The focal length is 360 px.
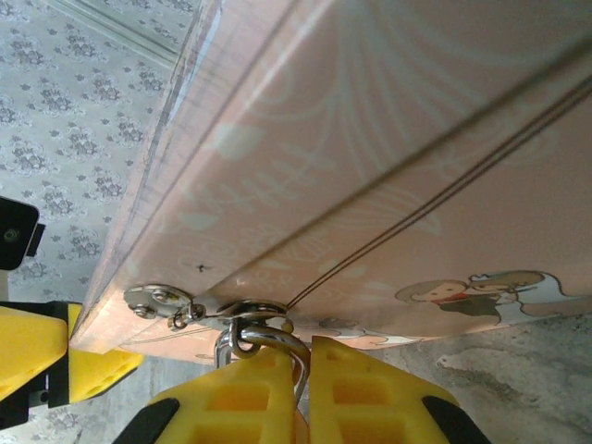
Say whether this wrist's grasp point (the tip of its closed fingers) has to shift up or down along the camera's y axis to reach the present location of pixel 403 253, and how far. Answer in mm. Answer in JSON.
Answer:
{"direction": "up", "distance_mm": 30}

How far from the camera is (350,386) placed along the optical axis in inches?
2.82

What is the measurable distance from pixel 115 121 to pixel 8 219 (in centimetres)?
54.4

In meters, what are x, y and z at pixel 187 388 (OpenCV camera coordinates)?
(-0.021, 0.031, 0.068)

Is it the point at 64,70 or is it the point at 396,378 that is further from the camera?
the point at 64,70

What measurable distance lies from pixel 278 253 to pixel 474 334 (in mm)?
63

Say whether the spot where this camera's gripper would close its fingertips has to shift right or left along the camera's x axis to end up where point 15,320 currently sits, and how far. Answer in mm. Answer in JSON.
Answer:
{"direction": "left", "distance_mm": 117}

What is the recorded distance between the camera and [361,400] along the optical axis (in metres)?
0.073

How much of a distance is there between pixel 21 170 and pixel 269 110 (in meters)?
0.742

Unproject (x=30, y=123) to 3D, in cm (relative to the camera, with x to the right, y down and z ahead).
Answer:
(-46.4, -17.2, 62.1)

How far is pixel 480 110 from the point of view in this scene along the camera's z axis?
3.8 centimetres

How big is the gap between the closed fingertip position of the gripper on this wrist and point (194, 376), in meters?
0.190

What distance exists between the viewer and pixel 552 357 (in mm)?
79

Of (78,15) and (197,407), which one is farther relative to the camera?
(78,15)

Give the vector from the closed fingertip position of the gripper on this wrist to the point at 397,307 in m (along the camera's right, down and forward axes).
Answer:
(0.023, -0.015, -0.008)

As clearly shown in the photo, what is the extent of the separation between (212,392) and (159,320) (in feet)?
0.118

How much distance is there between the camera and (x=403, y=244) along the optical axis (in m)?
0.061

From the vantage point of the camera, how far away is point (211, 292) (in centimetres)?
8.1

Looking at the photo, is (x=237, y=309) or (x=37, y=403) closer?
(x=237, y=309)

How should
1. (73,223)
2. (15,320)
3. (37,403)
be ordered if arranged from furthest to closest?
(73,223), (37,403), (15,320)

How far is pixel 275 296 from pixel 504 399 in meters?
0.059

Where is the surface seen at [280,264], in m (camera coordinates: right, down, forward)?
(-0.003, 0.008, 0.069)

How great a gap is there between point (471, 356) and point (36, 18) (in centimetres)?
84.3

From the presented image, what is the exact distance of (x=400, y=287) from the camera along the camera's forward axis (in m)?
0.075

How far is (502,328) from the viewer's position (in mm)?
89

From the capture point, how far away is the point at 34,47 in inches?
24.88

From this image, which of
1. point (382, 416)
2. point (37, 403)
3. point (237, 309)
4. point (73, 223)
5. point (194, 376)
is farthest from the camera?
point (73, 223)
